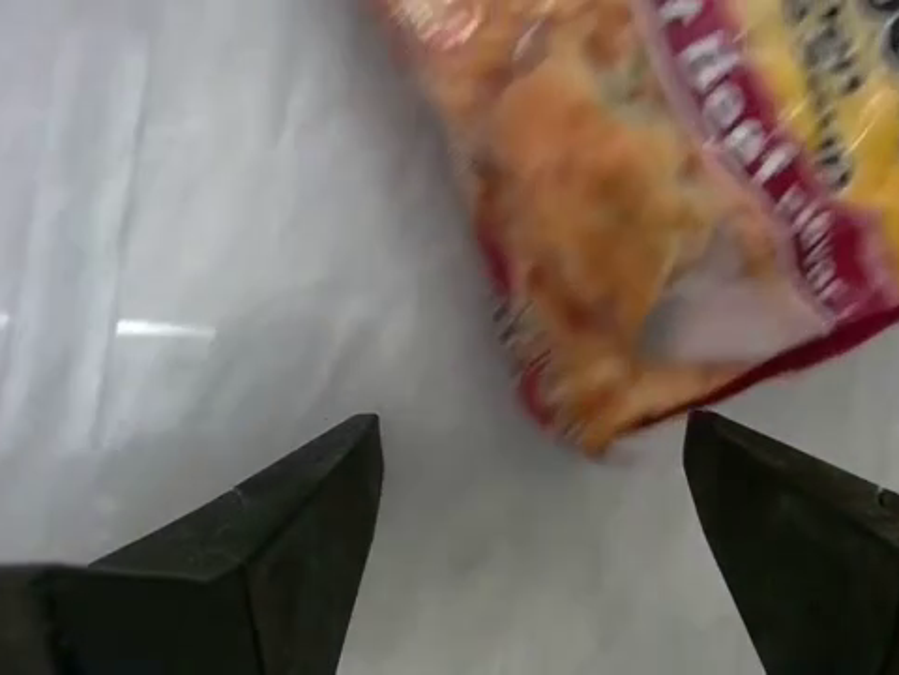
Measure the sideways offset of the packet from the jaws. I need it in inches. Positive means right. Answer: 1.0
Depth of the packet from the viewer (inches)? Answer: 3.9
